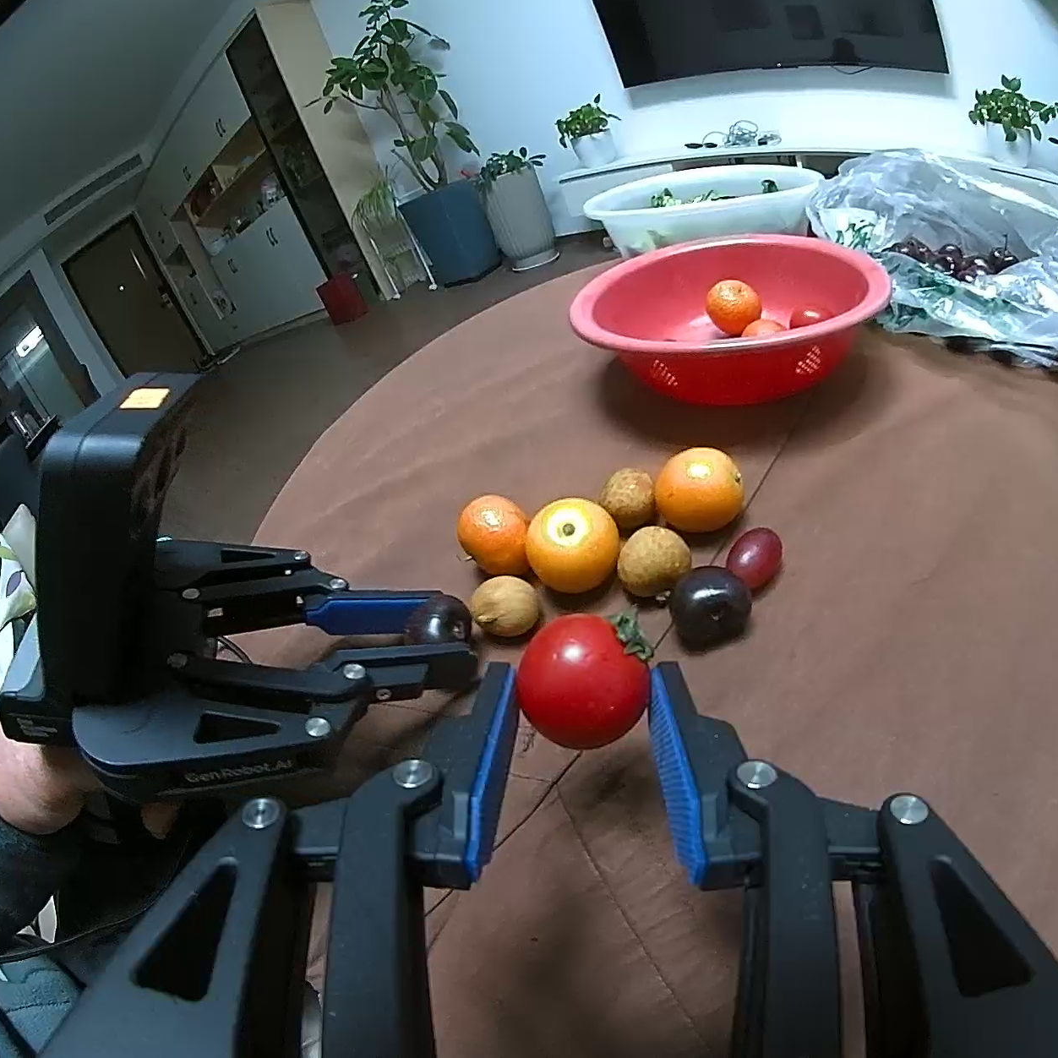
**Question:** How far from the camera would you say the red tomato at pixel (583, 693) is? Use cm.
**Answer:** 10.5 cm.

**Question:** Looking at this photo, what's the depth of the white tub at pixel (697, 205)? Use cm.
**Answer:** 32.1 cm.

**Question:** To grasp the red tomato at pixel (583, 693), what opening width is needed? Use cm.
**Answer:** 3.0 cm.

